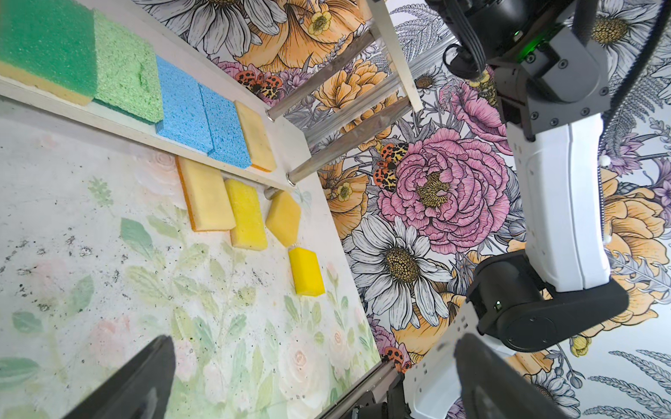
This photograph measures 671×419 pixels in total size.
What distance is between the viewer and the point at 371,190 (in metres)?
0.958

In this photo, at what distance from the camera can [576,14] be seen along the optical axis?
0.711 ft

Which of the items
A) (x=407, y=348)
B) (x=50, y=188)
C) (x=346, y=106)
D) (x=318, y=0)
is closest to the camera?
(x=50, y=188)

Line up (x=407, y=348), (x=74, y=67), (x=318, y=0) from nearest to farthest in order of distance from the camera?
1. (x=74, y=67)
2. (x=318, y=0)
3. (x=407, y=348)

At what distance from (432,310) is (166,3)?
3.047 ft

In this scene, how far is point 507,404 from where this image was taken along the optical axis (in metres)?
0.078

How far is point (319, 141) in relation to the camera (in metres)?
1.060

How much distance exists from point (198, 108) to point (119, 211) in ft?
0.546

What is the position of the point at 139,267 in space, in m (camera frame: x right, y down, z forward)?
(-0.220, 0.060, 0.314)

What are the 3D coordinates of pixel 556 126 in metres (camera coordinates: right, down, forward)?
(0.182, -0.065, 0.248)

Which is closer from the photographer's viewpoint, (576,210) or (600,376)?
(576,210)

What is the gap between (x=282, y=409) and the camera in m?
0.422

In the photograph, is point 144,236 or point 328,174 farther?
point 328,174

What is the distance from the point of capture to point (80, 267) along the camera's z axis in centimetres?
26.4

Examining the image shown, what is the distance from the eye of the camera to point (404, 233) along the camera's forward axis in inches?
35.19

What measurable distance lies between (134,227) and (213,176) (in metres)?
0.148

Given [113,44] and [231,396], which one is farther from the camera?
[231,396]

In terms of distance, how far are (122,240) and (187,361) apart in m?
0.145

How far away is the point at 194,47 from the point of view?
0.630m

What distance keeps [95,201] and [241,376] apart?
0.869 ft

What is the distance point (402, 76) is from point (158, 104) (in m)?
0.319

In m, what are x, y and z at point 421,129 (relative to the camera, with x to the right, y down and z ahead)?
(0.268, -0.239, 0.919)

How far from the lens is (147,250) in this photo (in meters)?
0.330
